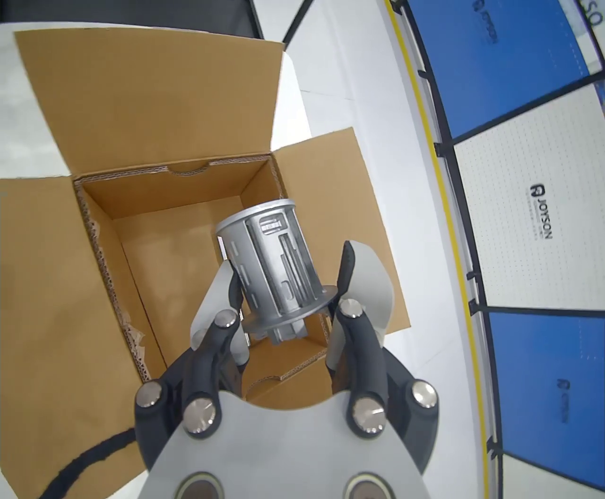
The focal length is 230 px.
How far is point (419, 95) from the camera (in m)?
2.027
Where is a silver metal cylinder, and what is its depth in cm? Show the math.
Position in the image: (270, 255)
Endpoints: (259, 204), (299, 336)
Size in the image = sqrt((299 - 259)**2 + (336 - 204)**2) = 138 px
Physical size ~ 6.4 cm
Depth = focal length * physical size / size in the image = 230 * 6.4 / 138 = 10.7 cm
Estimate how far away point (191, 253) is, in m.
0.396
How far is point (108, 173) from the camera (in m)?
0.227
